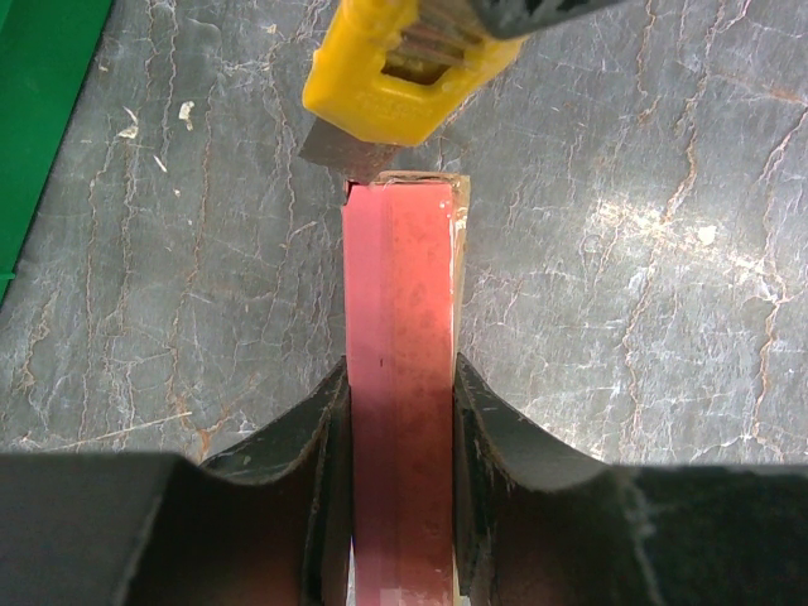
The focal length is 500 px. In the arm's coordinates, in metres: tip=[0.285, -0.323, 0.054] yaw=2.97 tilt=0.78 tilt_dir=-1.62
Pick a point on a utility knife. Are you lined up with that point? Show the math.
Utility knife: at (385, 70)
Spot straight below the gripper: (403, 368)
Gap right in the image: about 0.008 m (as if seen from straight overhead; perspective puts the point's pixel left of the landing spot)
Gap up in the image: about 0.059 m
Image right, in the arm's axes = (cos(yaw), sin(yaw)) = (cos(2.97), sin(2.97)) = (-0.985, 0.171)
Image up, in the arm's axes = (-sin(yaw), cos(yaw)) = (-0.171, -0.985)
Move = gap right * image right + gap up * image up = 0.008 * (-0.985, 0.171) + 0.059 * (-0.171, -0.985) = (-0.018, -0.057) m
Goal = tip + move = (0.285, -0.323) + (-0.018, -0.057) = (0.267, -0.380) m
Length of the move = sqrt((-0.018)^2 + (-0.057)^2) = 0.060 m
Lined up (within 0.02 m)? 0.060 >= 0.02, so no
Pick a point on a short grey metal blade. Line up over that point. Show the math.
Short grey metal blade: at (338, 152)
Spot straight below the gripper: (403, 368)
Gap right in the image: about -0.005 m
Gap up in the image: about 0.054 m
Image right, in the arm's axes = (cos(yaw), sin(yaw)) = (cos(2.97), sin(2.97)) = (-0.985, 0.171)
Image up, in the arm's axes = (-sin(yaw), cos(yaw)) = (-0.171, -0.985)
Move = gap right * image right + gap up * image up = -0.005 * (-0.985, 0.171) + 0.054 * (-0.171, -0.985) = (-0.004, -0.054) m
Goal = tip + move = (0.285, -0.323) + (-0.004, -0.054) = (0.281, -0.377) m
Length of the move = sqrt((-0.004)^2 + (-0.054)^2) = 0.054 m
Already lined up (within 0.02 m)? 0.054 >= 0.02, so no
